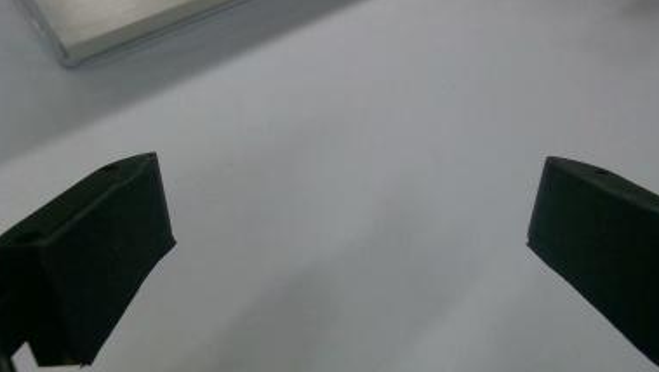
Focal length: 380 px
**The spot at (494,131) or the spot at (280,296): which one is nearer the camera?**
spot at (280,296)

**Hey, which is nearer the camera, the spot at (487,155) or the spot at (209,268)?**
spot at (209,268)

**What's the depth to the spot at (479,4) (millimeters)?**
269

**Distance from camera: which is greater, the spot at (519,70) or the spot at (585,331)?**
spot at (519,70)

